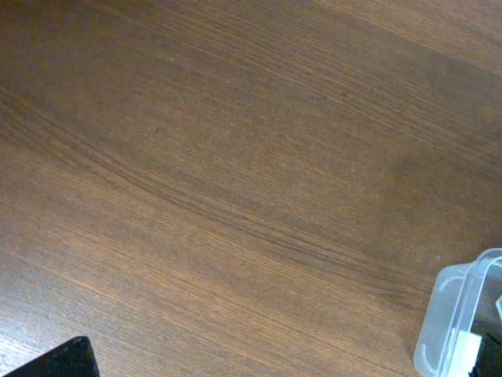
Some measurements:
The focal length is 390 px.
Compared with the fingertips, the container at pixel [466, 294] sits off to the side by 13.6 centimeters right.
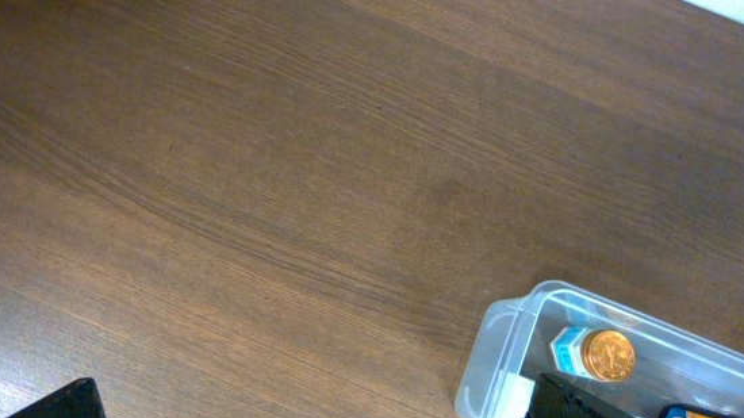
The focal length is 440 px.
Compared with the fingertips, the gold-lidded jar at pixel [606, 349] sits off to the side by 22.3 centimeters right.
